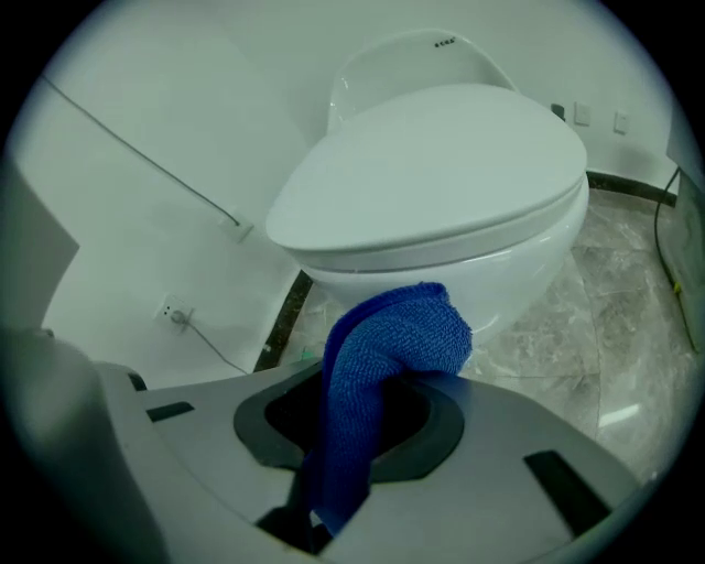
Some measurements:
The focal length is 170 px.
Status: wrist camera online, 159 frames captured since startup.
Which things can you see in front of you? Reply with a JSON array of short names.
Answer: ["toilet", "blue cloth", "gripper", "wall sockets", "cables", "tiled floor", "white walls"]
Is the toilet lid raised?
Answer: No, it's closed.
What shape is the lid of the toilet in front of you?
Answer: The toilet lid is a rounded oval.
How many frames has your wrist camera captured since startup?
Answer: 159 frames
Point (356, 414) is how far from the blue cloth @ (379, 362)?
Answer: That's roughly 2.7 cm.
